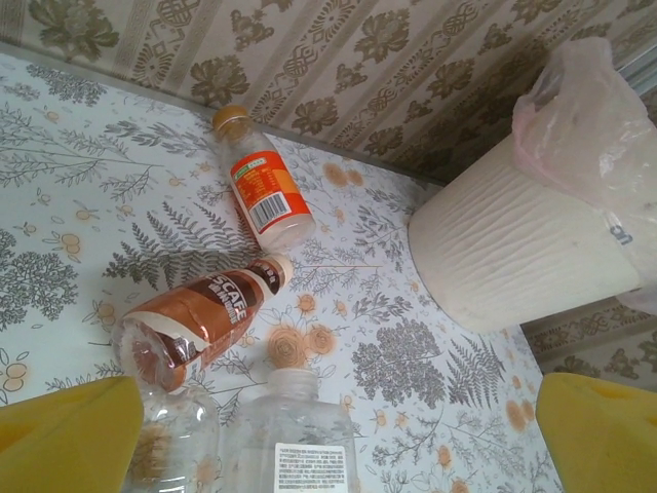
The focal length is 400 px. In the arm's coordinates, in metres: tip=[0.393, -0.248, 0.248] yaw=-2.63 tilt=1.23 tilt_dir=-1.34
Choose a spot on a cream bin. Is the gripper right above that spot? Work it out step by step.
Cream bin: at (518, 247)
Spot straight below the gripper: below the picture
Error right in the picture ≈ 0.323 m
Error up in the picture ≈ 0.253 m
Picture right, in the arm's axes = (cos(yaw), sin(yaw)) = (cos(-2.63), sin(-2.63)) = (-0.872, -0.490)
Picture up, in the arm's axes = (-sin(yaw), cos(yaw)) = (0.490, -0.872)
Move = error right · picture right + error up · picture up = 0.323 · (-0.872, -0.490) + 0.253 · (0.490, -0.872) = (-0.158, -0.379) m
Target = tip + move = (0.393, -0.248) + (-0.158, -0.379) = (0.235, -0.627) m
Length of the move = √((-0.158)² + (-0.379)²) = 0.411 m
Lined up (within 0.02 m)? 0.411 ≥ 0.02, so no
